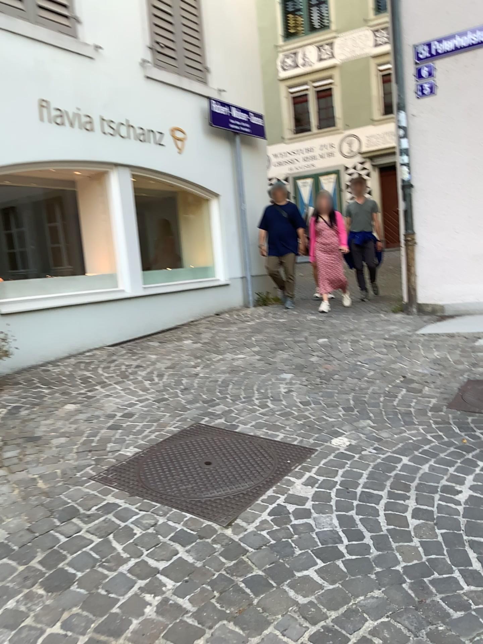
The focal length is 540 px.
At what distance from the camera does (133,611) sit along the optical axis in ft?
5.57

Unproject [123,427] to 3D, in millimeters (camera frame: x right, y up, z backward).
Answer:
(-702, -676, -3213)

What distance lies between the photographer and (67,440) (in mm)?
3043

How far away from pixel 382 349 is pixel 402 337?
473mm

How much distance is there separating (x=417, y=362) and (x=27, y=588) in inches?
126

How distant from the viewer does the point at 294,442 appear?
9.47 ft

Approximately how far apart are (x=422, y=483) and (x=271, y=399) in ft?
4.56

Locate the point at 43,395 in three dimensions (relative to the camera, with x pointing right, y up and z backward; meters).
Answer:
(-1.44, -0.58, -3.90)

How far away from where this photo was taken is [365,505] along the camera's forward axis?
2203 millimetres

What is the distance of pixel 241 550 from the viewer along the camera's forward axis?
1.96 m

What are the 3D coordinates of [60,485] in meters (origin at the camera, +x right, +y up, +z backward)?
(-0.84, -0.80, -2.51)

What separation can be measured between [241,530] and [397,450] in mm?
1008

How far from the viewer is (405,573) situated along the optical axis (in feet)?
5.92

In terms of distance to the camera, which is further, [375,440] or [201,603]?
[375,440]

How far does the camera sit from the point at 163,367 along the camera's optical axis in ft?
14.9

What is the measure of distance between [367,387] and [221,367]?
1.28 metres

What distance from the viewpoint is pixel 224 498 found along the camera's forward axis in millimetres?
2332

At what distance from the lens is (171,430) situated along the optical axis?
3.16m

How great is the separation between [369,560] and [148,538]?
830mm
